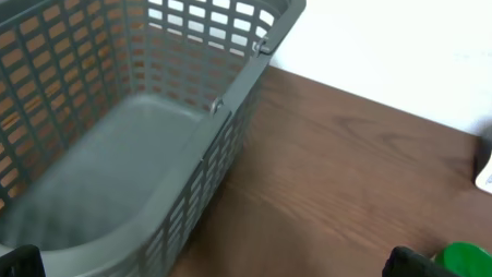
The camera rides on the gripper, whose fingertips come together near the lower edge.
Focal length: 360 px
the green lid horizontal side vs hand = Right.
